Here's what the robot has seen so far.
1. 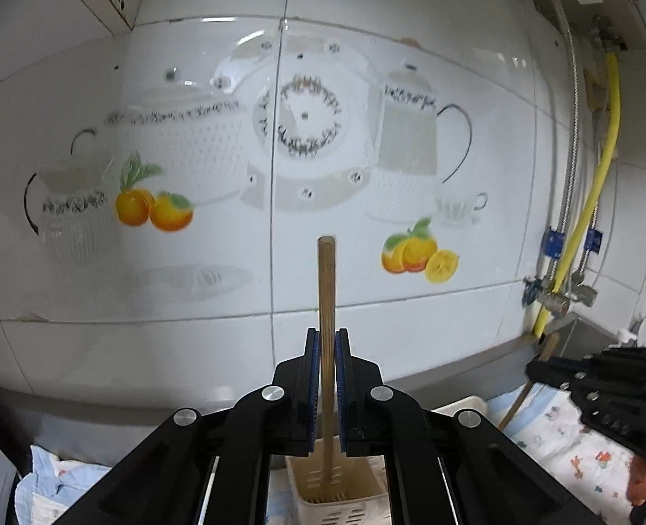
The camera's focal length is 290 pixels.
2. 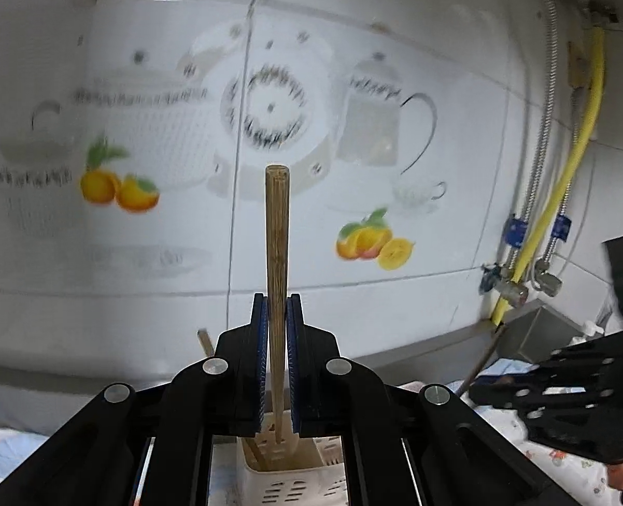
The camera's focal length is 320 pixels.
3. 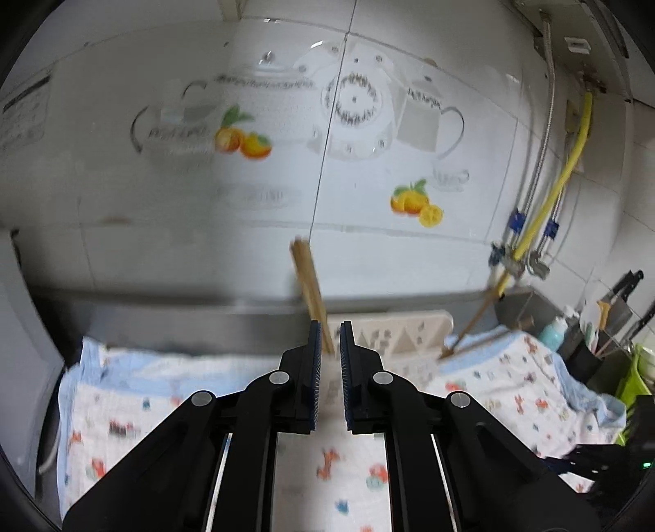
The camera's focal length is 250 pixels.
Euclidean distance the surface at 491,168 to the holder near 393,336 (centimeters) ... 31.7
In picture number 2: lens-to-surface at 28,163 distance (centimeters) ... 16.7
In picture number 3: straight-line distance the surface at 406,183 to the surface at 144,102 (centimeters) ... 34.4
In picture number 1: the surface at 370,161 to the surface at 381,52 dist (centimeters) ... 10.3
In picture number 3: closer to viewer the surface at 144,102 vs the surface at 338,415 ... surface at 144,102
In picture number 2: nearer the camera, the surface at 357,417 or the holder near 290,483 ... surface at 357,417
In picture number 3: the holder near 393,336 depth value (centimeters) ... 32.3
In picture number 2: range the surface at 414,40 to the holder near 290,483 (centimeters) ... 41.7
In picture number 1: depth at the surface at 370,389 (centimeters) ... 8.0
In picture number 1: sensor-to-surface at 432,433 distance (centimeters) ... 6.5
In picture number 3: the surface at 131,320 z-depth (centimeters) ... 27.0
